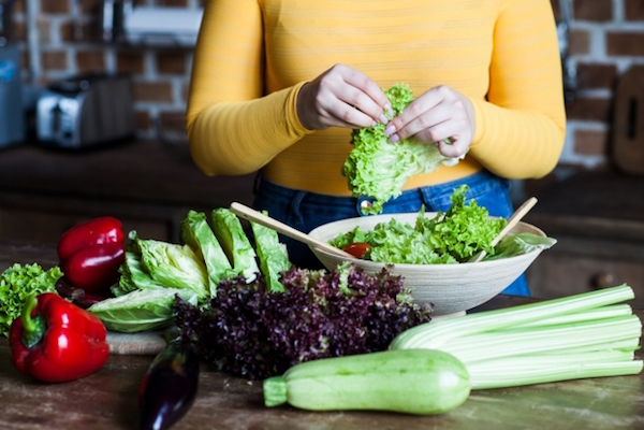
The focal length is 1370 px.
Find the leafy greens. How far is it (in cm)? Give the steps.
Pixel: (298, 318)
Edges: (183, 335), (427, 305)
Span in the image = √((427 − 183)² + (335 − 305)²) = 246 px
Real span ≈ 23.9 cm
Distance from the camera = focal length × real span ÷ span in the image = 1370 × 23.9 ÷ 246 = 133.1 cm
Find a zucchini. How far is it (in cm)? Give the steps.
Pixel: (375, 382)
Edges: (263, 386), (467, 380)
Span in the image = √((467 − 263)² + (386 − 380)²) = 204 px
Real span ≈ 18.7 cm
Distance from the camera = focal length × real span ÷ span in the image = 1370 × 18.7 ÷ 204 = 125.6 cm
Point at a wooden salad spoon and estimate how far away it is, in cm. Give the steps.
Pixel: (283, 229)
Edges: (231, 205), (354, 258)
Span in the image = √((354 − 231)² + (258 − 205)²) = 134 px
Real span ≈ 14.1 cm
Distance from the camera = focal length × real span ÷ span in the image = 1370 × 14.1 ÷ 134 = 144.2 cm
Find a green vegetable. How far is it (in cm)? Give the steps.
Pixel: (538, 341)
Edges: (390, 347), (641, 332)
Span in the image = √((641 − 390)² + (347 − 332)²) = 251 px
Real span ≈ 24.6 cm
Distance from the camera = focal length × real span ÷ span in the image = 1370 × 24.6 ÷ 251 = 134.3 cm
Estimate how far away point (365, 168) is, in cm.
154.9
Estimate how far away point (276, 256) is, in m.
1.466
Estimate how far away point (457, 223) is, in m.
1.459
